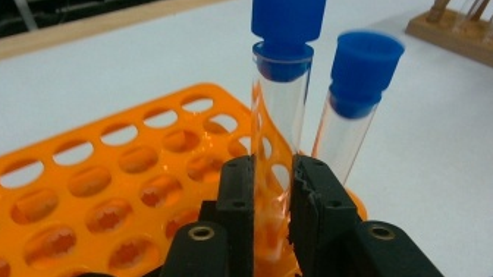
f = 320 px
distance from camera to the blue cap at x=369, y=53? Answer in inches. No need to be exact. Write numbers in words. three inches
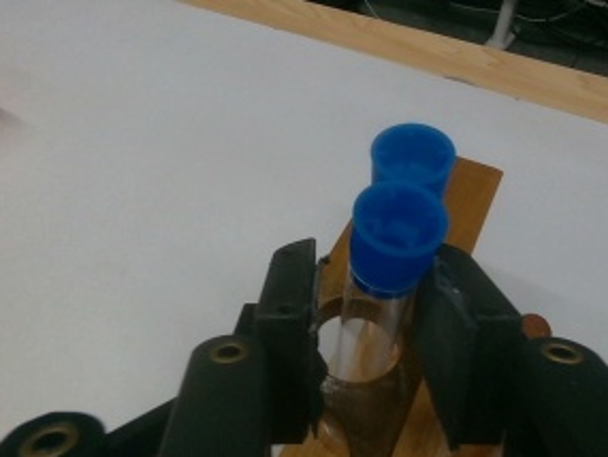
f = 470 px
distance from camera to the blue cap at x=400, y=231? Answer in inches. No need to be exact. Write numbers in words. three inches
